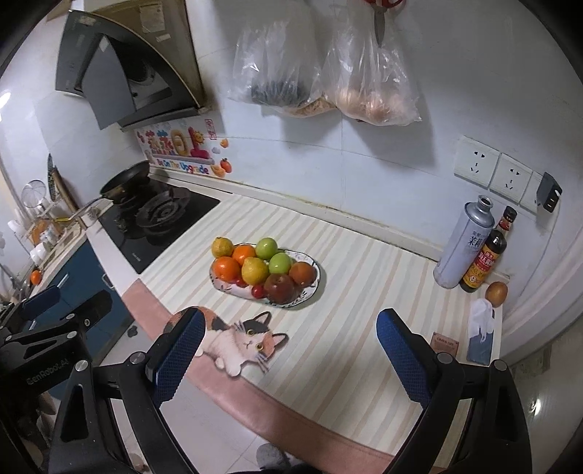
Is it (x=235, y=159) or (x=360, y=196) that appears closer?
(x=360, y=196)

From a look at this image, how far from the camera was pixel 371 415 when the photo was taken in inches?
12.27

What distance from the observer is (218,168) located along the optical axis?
0.808 m

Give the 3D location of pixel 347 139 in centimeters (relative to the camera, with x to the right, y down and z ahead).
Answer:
(13.1, -25.1, 46.6)

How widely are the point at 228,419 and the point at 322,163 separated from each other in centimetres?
124.5

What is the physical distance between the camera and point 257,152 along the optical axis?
64.7 centimetres

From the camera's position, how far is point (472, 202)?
353mm

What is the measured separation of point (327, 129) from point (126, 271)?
2.471ft

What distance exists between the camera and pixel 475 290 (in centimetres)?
43.5

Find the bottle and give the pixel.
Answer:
(485, 255)

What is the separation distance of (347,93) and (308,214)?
0.431 metres

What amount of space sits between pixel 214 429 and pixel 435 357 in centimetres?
129.7

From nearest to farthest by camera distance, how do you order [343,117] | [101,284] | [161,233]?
[343,117] → [161,233] → [101,284]

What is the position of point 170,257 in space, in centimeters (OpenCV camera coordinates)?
(-37.7, 3.0, 64.1)

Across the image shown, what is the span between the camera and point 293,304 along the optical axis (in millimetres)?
472

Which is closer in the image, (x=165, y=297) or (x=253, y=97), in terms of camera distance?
(x=253, y=97)

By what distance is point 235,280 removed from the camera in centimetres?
52.6

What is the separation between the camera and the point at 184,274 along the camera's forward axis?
589mm
